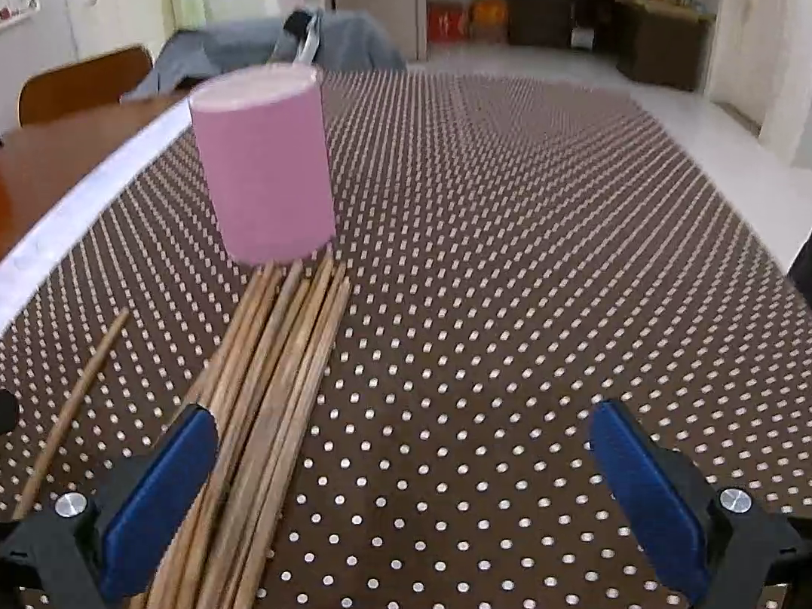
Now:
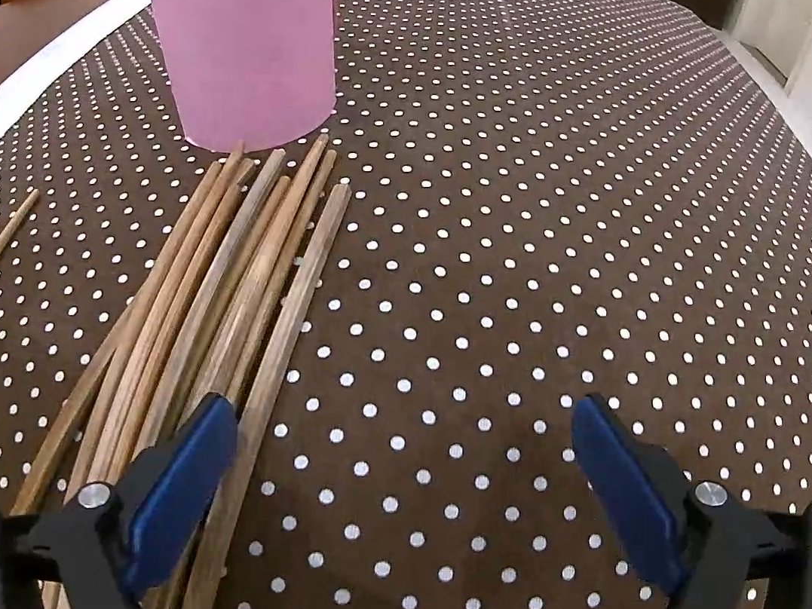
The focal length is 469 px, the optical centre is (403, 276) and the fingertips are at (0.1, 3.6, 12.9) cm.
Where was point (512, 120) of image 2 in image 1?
[478, 232]
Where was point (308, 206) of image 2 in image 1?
[328, 303]
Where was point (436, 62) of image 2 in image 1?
[410, 189]
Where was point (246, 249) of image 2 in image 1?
[285, 330]
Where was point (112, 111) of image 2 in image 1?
[165, 233]
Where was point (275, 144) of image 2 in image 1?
[295, 257]
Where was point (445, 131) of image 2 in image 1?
[420, 243]
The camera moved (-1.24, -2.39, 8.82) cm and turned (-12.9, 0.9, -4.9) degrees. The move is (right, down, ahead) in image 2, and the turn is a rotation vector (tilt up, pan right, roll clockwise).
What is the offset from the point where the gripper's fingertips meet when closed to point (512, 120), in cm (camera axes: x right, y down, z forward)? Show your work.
Match in image 1: (478, 232)
Lens distortion: too large to triangulate
Estimated depth: about 23.6 cm
Right of the camera: about 5.8 cm
Down from the camera: about -8.4 cm
From the fingertips = (right, down, depth) - fingertips = (5.8, -8.4, 23.6) - (0.1, 3.6, 12.9) = (5.7, -12.0, 10.7) cm
Between the fingers? no
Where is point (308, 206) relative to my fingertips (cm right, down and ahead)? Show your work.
Match in image 1: (328, 303)
Lens distortion: too large to triangulate
Estimated depth: about 17.9 cm
Right of the camera = (x - centre x) * depth / focal length = (308 - 403) * 17.9 / 469 = -3.6 cm
Down from the camera = (y - centre y) * depth / focal length = (206 - 276) * 17.9 / 469 = -2.7 cm
From the fingertips = (right, down, depth) - fingertips = (-3.6, -2.7, 17.9) - (0.1, 3.6, 12.9) = (-3.7, -6.3, 5.0) cm
Between the fingers? no
